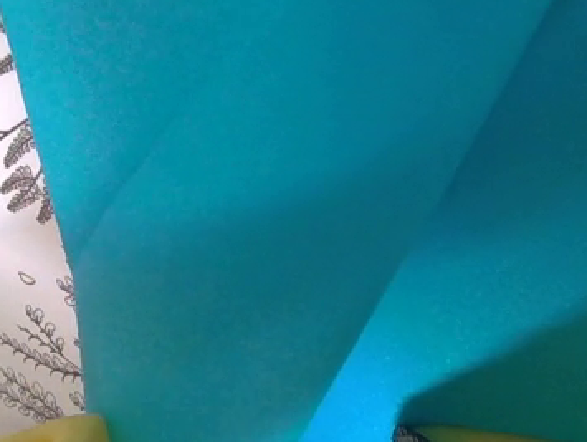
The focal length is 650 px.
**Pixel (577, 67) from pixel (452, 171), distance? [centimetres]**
1.6

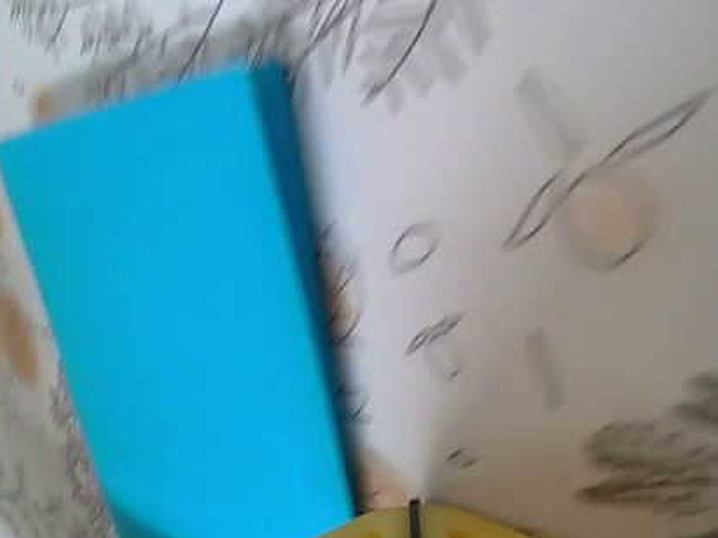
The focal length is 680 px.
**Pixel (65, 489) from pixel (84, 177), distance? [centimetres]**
12.0

